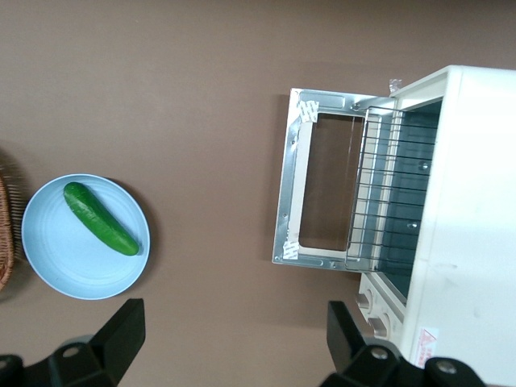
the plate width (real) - 22.5 cm.
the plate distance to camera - 56.4 cm.
